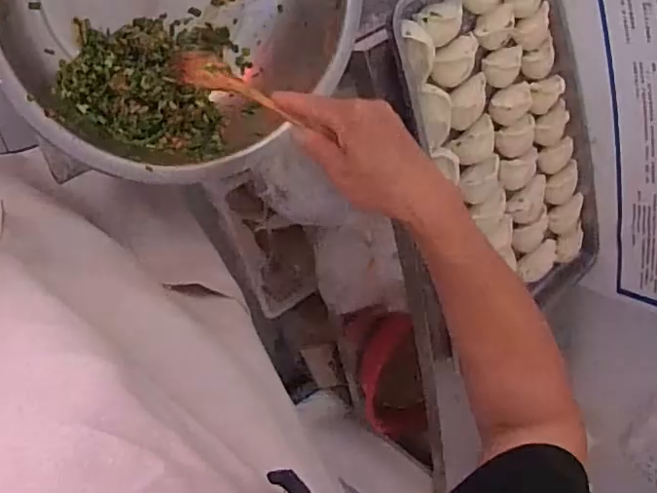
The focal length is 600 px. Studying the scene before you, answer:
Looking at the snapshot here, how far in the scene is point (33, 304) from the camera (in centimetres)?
31.7

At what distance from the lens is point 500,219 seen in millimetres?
902

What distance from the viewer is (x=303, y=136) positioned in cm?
48.9

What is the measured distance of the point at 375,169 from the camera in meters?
0.431

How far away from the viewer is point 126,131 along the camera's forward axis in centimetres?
54.2

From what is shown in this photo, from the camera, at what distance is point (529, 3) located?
83.0 centimetres
